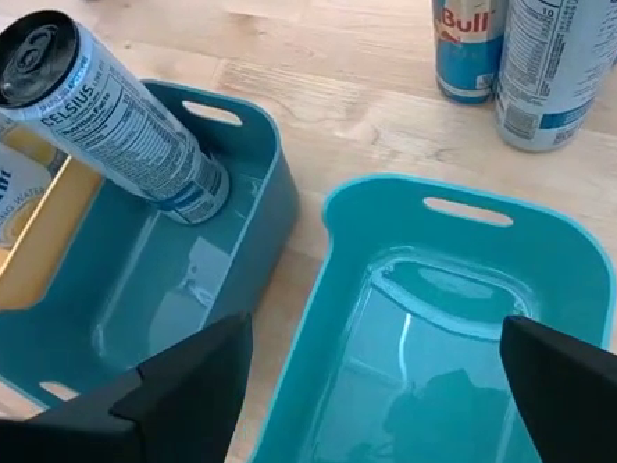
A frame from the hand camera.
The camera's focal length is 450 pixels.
In image terms, the vertical direction the blue-marked can at column 469, row 17 must move to reach the teal tray at column 395, row 423 is down.
to get centred horizontally in the frame, the blue-marked can at column 469, row 17 needs to go left.
Sideways direction for the teal tray at column 395, row 423 to reach alignment with the gripper, in image terms: left.
